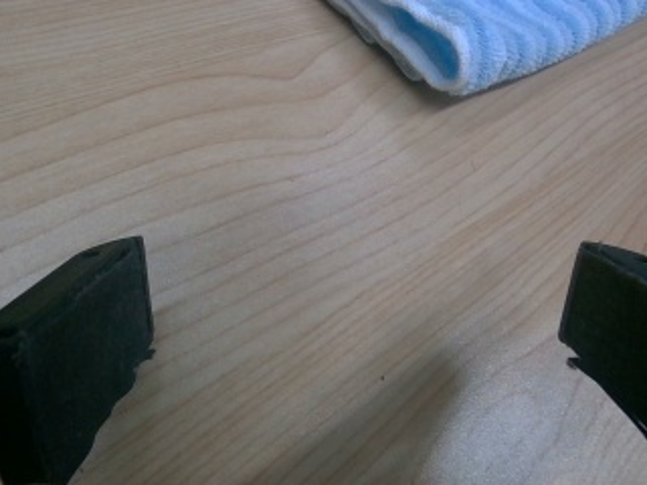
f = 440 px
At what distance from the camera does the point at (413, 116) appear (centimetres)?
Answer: 15.1
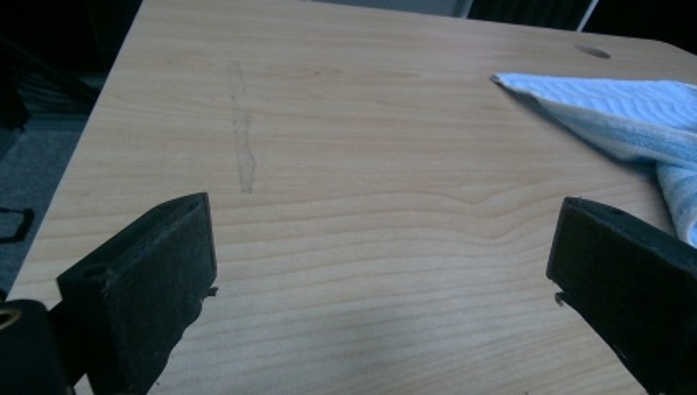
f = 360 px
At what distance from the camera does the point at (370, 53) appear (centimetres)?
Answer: 33.9
